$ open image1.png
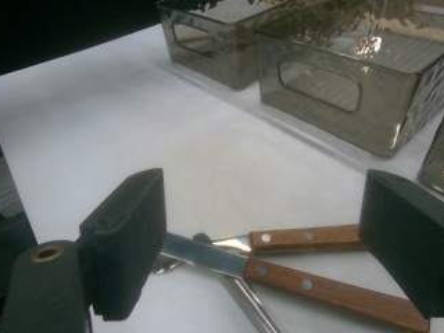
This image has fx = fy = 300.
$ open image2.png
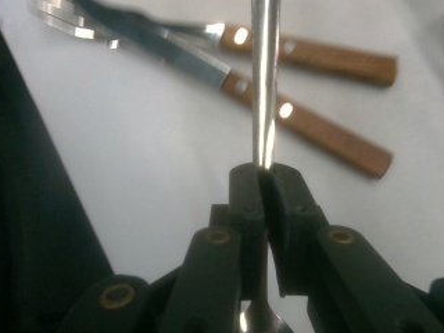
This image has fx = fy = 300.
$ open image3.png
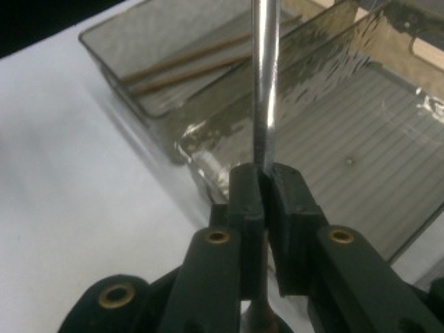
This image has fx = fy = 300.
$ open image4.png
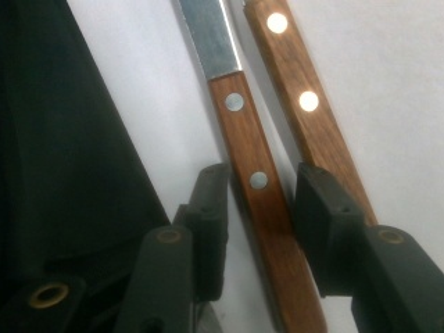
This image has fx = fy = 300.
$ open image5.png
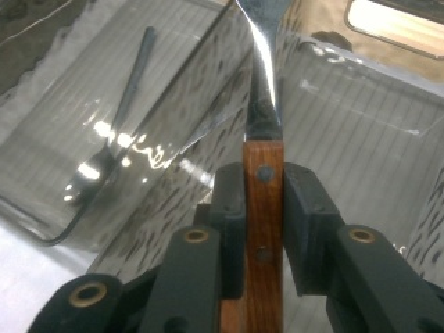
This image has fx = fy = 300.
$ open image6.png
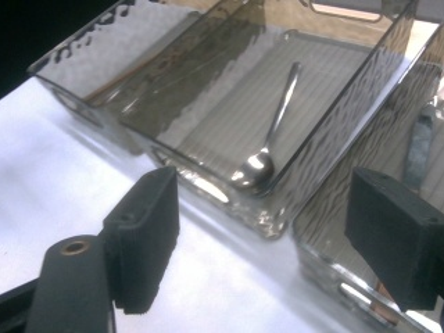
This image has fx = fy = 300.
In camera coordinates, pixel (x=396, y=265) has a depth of 73mm.
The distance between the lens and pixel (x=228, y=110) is 340mm.
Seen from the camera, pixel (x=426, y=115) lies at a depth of 266mm.
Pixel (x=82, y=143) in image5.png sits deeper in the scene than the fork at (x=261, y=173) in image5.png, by 178mm.
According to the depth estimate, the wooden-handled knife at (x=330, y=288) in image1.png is 162mm from the camera.
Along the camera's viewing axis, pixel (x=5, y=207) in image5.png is 248mm out.
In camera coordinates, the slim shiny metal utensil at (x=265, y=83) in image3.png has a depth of 83mm.
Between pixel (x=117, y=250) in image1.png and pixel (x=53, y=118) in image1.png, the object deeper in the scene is pixel (x=53, y=118) in image1.png.
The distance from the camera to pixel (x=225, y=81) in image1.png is 360mm.
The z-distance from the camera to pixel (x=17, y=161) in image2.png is 223mm.
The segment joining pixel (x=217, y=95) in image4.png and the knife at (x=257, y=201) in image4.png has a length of 42mm.
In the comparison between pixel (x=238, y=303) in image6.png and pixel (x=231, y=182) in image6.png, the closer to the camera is pixel (x=231, y=182) in image6.png.
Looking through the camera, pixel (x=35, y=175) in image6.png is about 363mm away.
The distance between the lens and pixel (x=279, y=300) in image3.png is 231mm.
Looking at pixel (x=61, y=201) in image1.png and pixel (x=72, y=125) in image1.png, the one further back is pixel (x=72, y=125) in image1.png.
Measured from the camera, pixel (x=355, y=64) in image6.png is 331mm away.
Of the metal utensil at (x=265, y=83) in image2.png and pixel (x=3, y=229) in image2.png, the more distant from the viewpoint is pixel (x=3, y=229) in image2.png.
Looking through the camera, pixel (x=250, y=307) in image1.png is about 172mm away.
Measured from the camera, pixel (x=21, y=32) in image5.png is 247mm away.
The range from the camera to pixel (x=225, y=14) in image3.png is 405mm.
